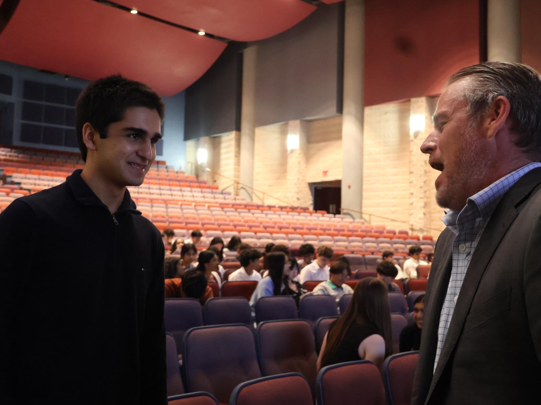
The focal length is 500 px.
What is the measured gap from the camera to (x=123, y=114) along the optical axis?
1.52 metres

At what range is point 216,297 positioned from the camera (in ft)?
15.8

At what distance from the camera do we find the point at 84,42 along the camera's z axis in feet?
52.1

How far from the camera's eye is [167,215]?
11.7m

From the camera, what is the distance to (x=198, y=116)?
21707 mm

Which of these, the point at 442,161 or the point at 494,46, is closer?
the point at 442,161

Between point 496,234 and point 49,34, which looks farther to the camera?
point 49,34

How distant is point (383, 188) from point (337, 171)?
1942 millimetres

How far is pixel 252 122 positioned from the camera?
754 inches

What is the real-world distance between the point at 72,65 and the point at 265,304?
1555 centimetres

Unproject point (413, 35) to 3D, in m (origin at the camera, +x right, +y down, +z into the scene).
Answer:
(4.12, -4.85, 14.44)

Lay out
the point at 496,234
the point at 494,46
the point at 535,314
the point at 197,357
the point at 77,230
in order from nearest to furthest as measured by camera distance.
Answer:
the point at 535,314, the point at 496,234, the point at 77,230, the point at 197,357, the point at 494,46

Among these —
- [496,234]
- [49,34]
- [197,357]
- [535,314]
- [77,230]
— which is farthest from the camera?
[49,34]

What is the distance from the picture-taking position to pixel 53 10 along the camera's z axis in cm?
1432

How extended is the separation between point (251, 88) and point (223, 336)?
16.8 meters

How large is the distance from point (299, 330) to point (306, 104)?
1424 centimetres

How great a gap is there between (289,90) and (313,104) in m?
1.38

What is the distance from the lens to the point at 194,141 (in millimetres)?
22224

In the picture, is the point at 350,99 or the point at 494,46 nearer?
the point at 494,46

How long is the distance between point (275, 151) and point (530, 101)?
59.5 ft

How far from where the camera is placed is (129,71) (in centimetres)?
1715

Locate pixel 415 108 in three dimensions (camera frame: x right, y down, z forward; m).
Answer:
(4.16, -2.69, 14.30)

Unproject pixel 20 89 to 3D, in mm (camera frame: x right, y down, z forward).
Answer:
(-9441, -4290, 18948)
